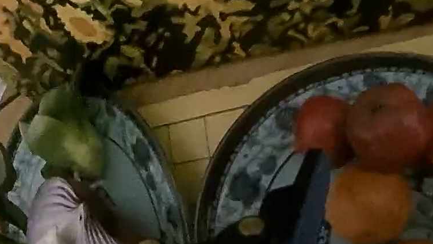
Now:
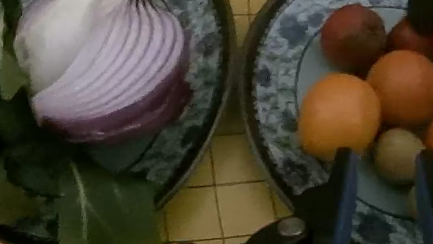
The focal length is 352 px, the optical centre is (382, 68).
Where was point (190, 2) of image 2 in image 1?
[150, 162]
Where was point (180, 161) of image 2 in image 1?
out of view
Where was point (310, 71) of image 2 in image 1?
hidden
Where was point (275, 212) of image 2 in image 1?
out of view
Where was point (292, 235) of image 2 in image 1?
on the gripper
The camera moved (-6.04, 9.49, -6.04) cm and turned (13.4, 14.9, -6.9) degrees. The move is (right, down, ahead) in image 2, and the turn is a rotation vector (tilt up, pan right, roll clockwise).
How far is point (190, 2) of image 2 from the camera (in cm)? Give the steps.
Match in image 1: (150, 162)
Lens distortion: too large to triangulate
Estimated depth ≈ 15.8 cm
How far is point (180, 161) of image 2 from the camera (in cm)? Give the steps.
Match in image 1: out of view, so can't triangulate
Estimated depth ≈ 11.3 cm
